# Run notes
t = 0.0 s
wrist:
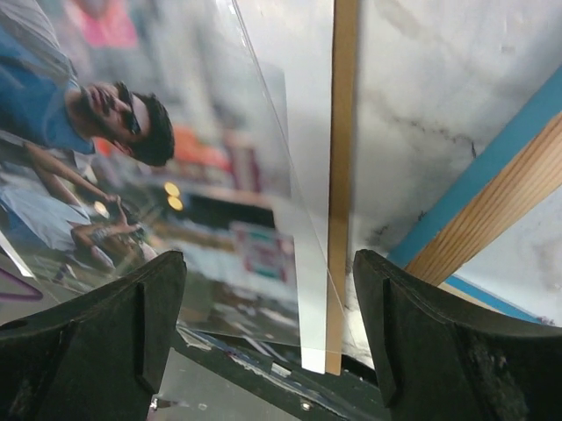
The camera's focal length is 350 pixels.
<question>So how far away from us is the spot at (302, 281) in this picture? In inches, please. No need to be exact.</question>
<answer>7 inches.</answer>
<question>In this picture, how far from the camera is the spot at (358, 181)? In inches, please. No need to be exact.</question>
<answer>5 inches.</answer>
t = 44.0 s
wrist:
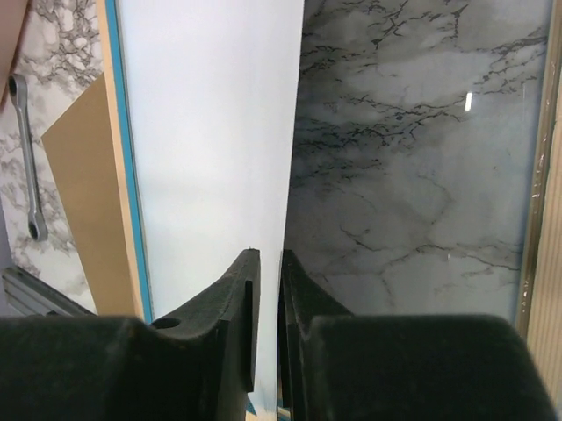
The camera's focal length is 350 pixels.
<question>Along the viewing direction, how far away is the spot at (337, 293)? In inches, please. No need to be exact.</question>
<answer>9 inches.</answer>
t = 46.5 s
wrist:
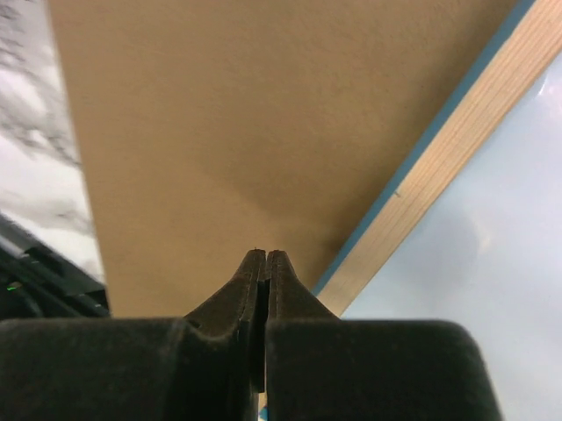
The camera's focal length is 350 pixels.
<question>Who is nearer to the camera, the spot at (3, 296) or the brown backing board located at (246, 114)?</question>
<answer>The brown backing board located at (246, 114).</answer>
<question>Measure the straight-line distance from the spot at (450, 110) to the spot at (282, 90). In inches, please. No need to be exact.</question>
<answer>3 inches.</answer>
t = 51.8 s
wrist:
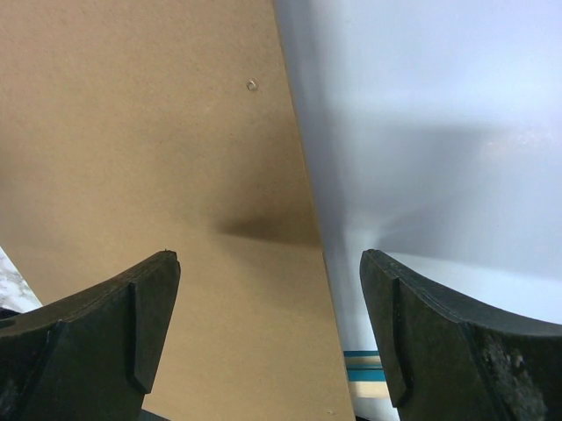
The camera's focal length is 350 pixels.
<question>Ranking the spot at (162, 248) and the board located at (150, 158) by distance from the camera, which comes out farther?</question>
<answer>The spot at (162, 248).</answer>
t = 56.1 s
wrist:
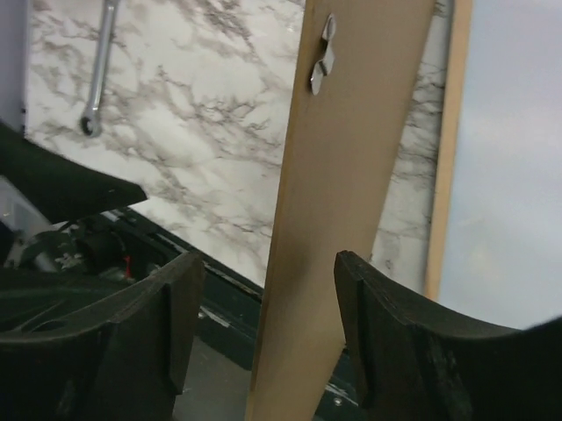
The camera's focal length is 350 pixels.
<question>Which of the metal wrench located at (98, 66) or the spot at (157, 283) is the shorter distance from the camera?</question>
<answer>The spot at (157, 283).</answer>
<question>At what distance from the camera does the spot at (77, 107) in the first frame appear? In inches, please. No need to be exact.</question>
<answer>6 inches.</answer>
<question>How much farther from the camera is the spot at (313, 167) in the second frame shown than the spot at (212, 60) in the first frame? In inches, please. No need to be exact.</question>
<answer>4 inches.</answer>
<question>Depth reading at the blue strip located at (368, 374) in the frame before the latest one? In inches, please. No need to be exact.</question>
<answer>8 inches.</answer>
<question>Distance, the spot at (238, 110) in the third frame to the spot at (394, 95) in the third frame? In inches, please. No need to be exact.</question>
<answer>3 inches.</answer>
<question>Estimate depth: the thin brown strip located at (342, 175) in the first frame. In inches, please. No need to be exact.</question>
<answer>5 inches.</answer>
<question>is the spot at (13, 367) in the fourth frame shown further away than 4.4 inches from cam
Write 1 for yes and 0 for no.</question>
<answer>0</answer>
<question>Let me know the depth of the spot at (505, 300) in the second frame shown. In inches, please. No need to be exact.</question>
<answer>7 inches.</answer>
